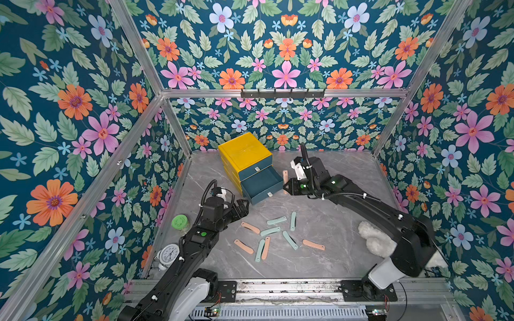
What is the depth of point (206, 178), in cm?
110.0
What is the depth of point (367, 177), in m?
1.094
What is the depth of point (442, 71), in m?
0.792
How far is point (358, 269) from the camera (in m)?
0.809
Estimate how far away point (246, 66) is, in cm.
85.9
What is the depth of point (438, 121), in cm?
79.6
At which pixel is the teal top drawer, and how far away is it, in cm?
(252, 169), 88.7 cm
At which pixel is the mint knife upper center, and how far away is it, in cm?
(284, 218), 94.0 cm
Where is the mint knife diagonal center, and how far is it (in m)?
(293, 244), 0.866 m
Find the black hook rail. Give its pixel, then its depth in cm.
(307, 94), 93.1 cm
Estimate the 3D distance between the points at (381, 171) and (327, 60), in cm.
73.0
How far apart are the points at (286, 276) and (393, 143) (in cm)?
90.2
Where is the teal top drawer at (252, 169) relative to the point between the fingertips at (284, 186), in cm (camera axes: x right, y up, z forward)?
-14.1, 6.9, 7.0
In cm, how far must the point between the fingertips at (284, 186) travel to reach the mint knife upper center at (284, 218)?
20.7
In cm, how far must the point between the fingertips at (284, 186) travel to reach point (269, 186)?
9.6
